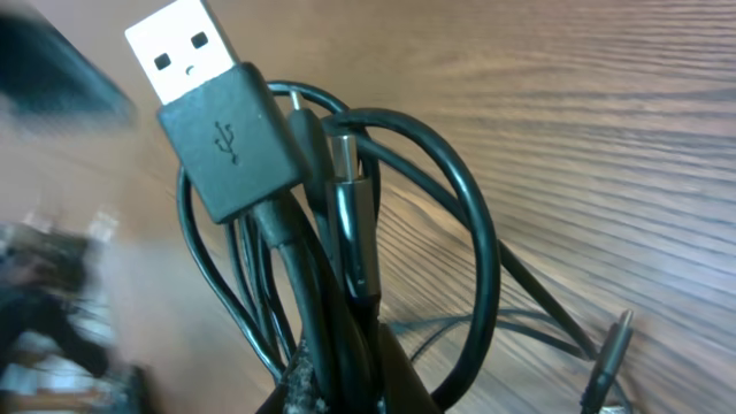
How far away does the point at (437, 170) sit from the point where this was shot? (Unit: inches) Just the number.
11.2
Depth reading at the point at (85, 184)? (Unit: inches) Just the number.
29.6
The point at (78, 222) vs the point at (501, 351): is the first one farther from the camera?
Yes
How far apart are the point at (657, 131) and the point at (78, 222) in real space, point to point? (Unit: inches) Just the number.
37.0
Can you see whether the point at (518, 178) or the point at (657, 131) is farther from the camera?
point at (518, 178)
